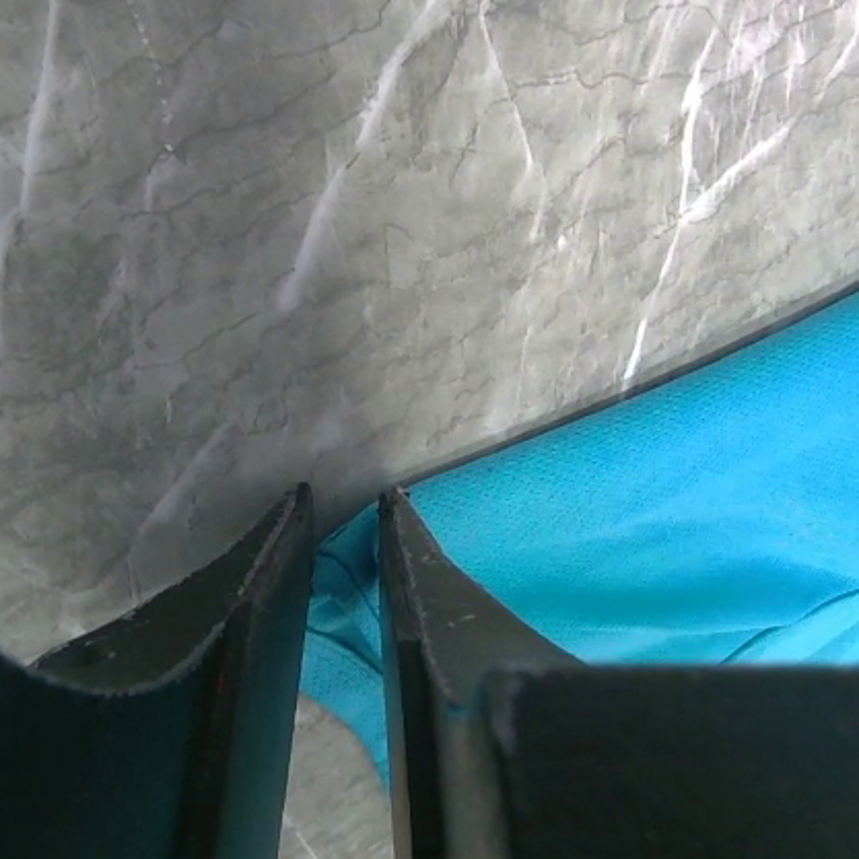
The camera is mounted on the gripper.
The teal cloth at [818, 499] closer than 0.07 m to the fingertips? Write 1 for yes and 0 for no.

0

